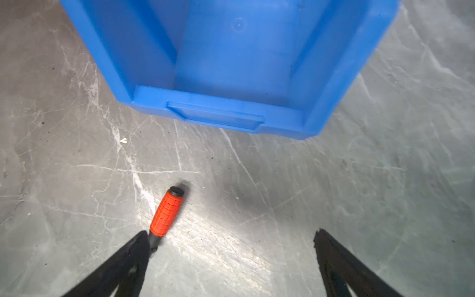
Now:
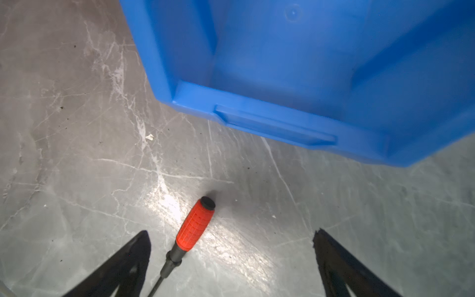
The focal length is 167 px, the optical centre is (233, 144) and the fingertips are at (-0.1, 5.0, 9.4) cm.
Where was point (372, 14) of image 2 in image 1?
[299, 19]
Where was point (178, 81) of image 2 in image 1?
[135, 85]
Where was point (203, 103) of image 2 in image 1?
[158, 101]
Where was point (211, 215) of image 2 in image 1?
[180, 201]
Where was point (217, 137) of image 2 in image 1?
[183, 134]
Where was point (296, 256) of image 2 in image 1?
[260, 231]
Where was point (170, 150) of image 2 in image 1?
[142, 150]
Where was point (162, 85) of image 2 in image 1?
[122, 90]
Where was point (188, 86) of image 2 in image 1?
[145, 89]
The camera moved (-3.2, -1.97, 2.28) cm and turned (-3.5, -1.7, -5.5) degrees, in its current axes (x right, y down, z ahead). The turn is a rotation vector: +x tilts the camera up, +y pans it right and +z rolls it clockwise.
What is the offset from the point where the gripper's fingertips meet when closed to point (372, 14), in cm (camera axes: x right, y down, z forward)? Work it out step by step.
Match in image 1: (299, 19)
Lens distortion: small
Corrected for the turn = (299, 19) rotated by (3.5, 1.7, 5.5) degrees = (321, 8)
Parallax in x = 321 − 372 = -51 px
Pixels from centre = 321 − 233 = 88 px
Depth = (focal length × move right − pixels from centre × move ahead) ÷ parallax = (167 × (-3.2) − 88 × 2.28) ÷ (-51) = (-534.4 − 200.64) ÷ (-51) = -735.04 ÷ (-51) = 14.4 cm
Right of the camera ≈ 12.1 cm
Down from the camera ≈ -10.5 cm
Offset = (right, down, depth) − fingertips = (12.1, -10.5, 14.4) − (-0.1, 5.0, 9.4) = (12.2, -15.5, 5.0) cm
Between the fingers? no
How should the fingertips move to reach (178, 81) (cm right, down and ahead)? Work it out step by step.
Match in image 1: (135, 85)
Lens distortion: small
Corrected for the turn = (135, 85) rotated by (3.5, 1.7, 5.5) degrees = (146, 65)
Parallax in x = 146 − 178 = -32 px
Pixels from centre = 146 − 233 = -87 px
Depth = (focal length × move right − pixels from centre × move ahead) ÷ parallax = (167 × (-3.2) − (-87) × 2.28) ÷ (-32) = (-534.4 − (-198.36)) ÷ (-32) = -336.04 ÷ (-32) = 10.5 cm
Right of the camera ≈ -3.4 cm
Down from the camera ≈ -3.7 cm
Offset = (right, down, depth) − fingertips = (-3.4, -3.7, 10.5) − (-0.1, 5.0, 9.4) = (-3.3, -8.7, 1.1) cm
Between the fingers? no
